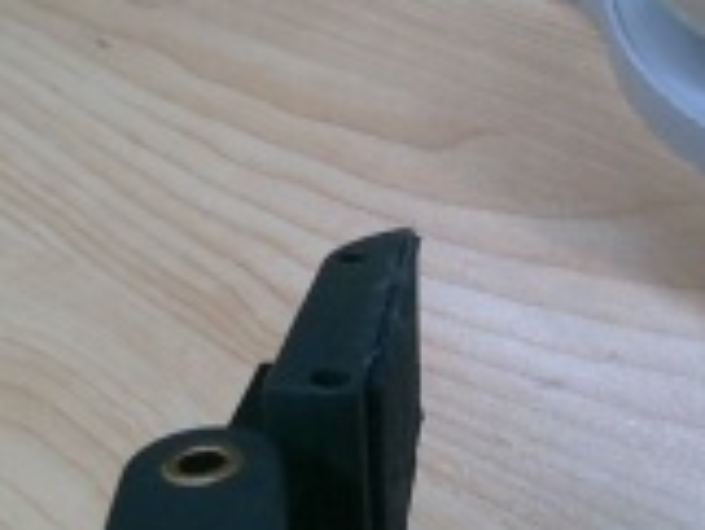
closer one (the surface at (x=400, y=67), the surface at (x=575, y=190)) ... surface at (x=575, y=190)
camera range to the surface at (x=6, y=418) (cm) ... 23.0
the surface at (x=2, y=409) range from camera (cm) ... 23.2
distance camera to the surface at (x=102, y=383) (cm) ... 22.7
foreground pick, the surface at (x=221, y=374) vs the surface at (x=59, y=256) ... surface at (x=221, y=374)
